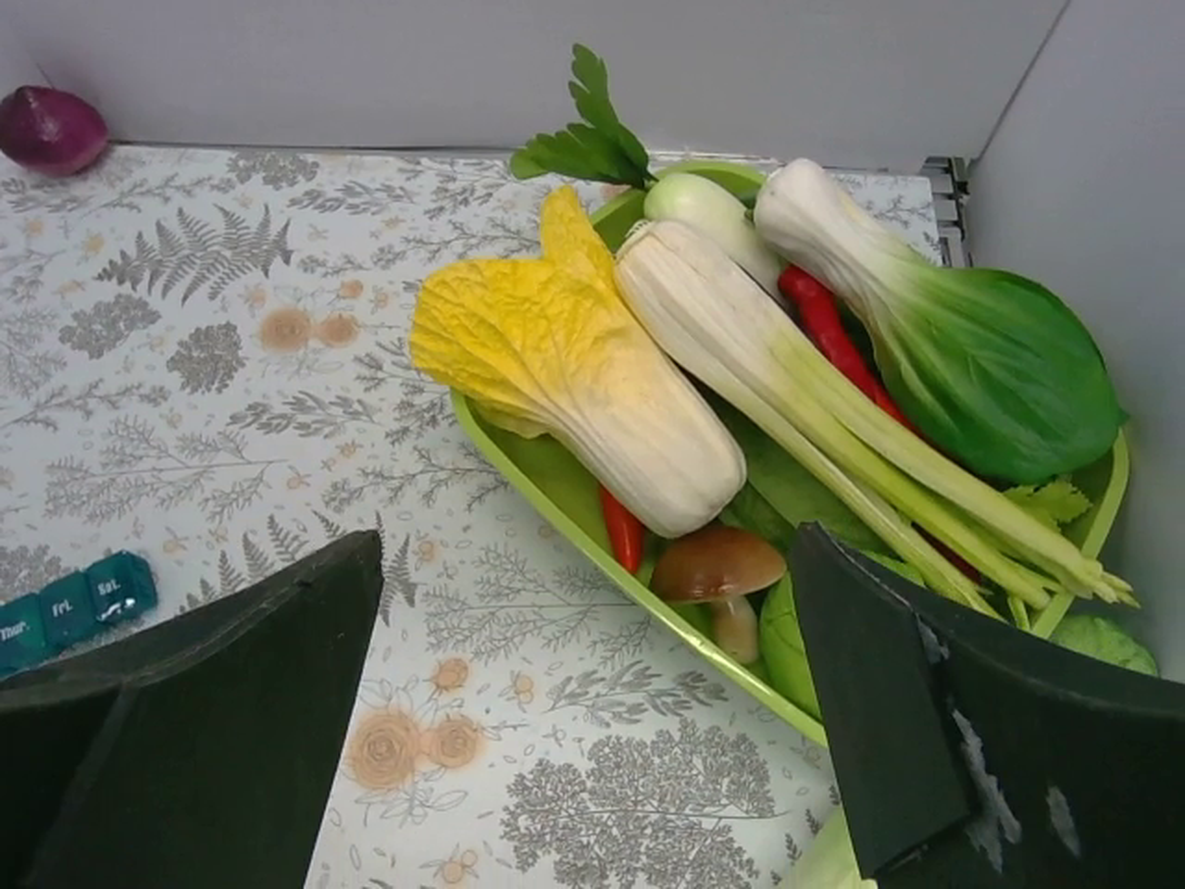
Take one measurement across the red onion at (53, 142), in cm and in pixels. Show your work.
Real size ≈ 6.6 cm
Edge pixels: (53, 89), (53, 175)
Apparent size = 175 − 89 = 86 px
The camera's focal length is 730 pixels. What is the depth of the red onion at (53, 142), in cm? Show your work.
Distance from the camera = focal length × real size / apparent size = 730 × 6.6 / 86 = 56.0 cm
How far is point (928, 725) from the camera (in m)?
0.09
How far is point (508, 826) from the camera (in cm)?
40.8
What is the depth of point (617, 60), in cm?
55.5
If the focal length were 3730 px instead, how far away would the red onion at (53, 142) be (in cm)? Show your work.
Distance from the camera = focal length × real size / apparent size = 3730 × 6.6 / 86 = 286.3 cm
